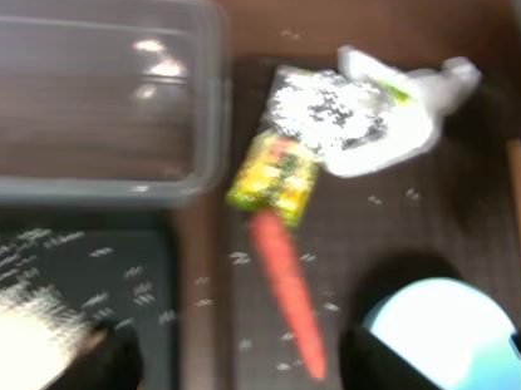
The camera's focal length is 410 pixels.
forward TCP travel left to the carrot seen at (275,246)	0.189 m
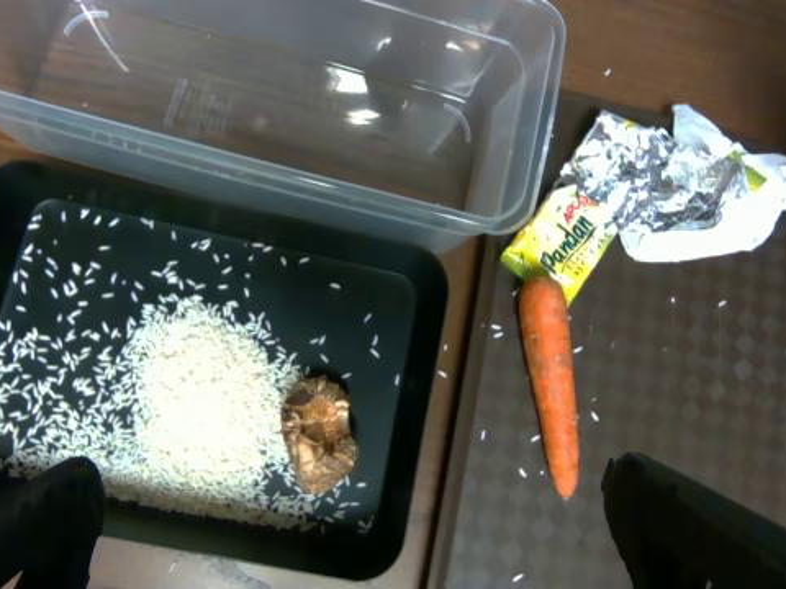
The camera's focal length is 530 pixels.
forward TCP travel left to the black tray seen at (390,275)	0.242 m
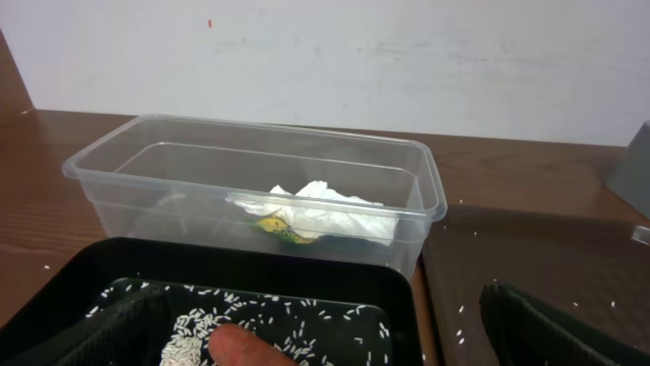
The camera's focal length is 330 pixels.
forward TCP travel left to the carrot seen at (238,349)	0.073 m
